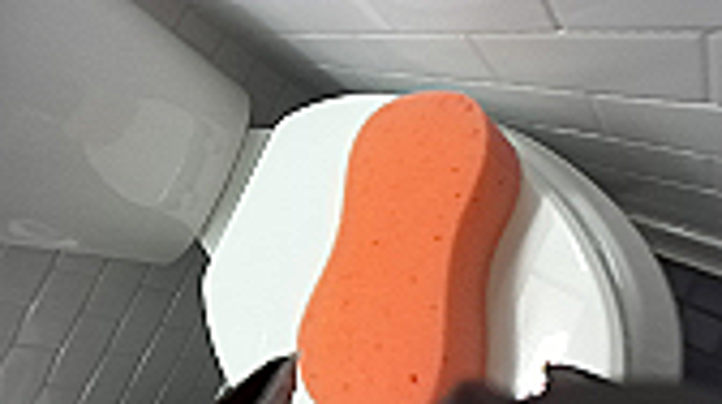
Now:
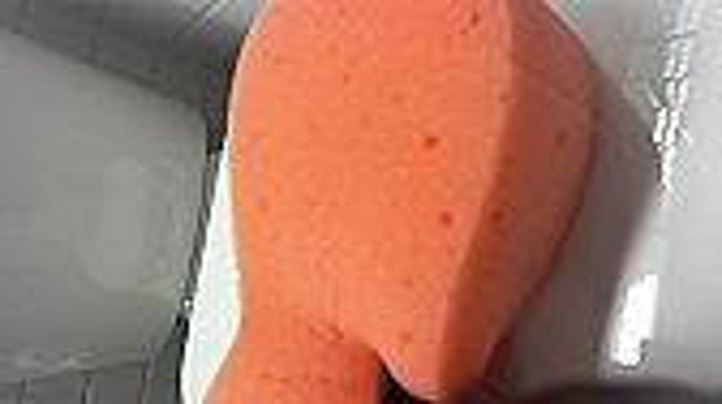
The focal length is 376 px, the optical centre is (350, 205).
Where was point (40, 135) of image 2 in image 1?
[146, 88]
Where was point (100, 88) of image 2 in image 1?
[190, 62]
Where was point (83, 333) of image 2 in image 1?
[130, 234]
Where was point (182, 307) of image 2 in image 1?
[201, 233]
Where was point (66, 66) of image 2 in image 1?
[172, 41]
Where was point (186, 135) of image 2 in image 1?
[239, 111]
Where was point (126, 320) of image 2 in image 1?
[161, 233]
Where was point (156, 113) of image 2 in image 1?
[222, 90]
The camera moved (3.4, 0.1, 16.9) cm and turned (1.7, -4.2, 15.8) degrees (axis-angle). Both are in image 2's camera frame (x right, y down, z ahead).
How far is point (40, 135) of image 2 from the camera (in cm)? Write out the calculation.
In image 1: (146, 88)
Lens distortion: small
With the camera's turn undone = (146, 88) rotated by (-1.7, 4.2, -15.8) degrees = (160, 158)
Shift in x = 160 - 40 = 120 px
Pixels from centre = 160 - 350 = -190 px
Depth = (focal length * move right - pixels from centre * move ahead) / shift = (376 * 3.4 - (-190) * 16.9) / 120 = (1278.4 - (-3211)) / 120 = 4489.4 / 120 = 37.4 cm
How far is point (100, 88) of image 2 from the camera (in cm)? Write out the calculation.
In image 1: (190, 62)
Lens distortion: small
With the camera's turn undone = (190, 62) rotated by (-1.7, 4.2, -15.8) degrees = (193, 122)
Shift in x = 193 - 100 = 93 px
Pixels from centre = 193 - 350 = -157 px
Depth = (focal length * move right - pixels from centre * move ahead) / shift = (376 * 3.4 - (-157) * 16.9) / 93 = (1278.4 - (-2653.3)) / 93 = 3931.7 / 93 = 42.3 cm
